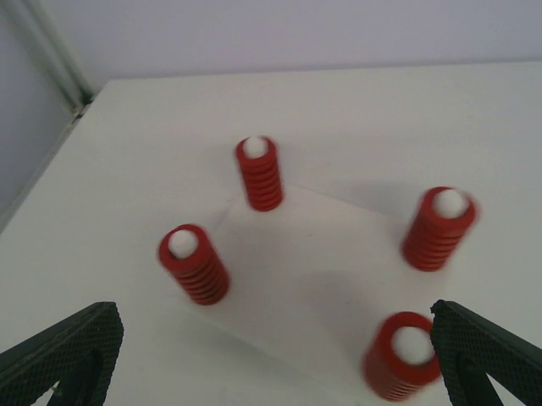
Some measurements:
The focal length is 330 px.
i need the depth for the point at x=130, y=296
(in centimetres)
23.8 cm
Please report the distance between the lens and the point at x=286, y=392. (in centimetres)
19.0 cm
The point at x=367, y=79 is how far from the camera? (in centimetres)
36.0 cm
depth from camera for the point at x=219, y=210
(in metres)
0.276 m
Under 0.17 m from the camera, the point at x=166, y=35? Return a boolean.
false
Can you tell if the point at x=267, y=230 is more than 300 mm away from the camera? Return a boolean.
false
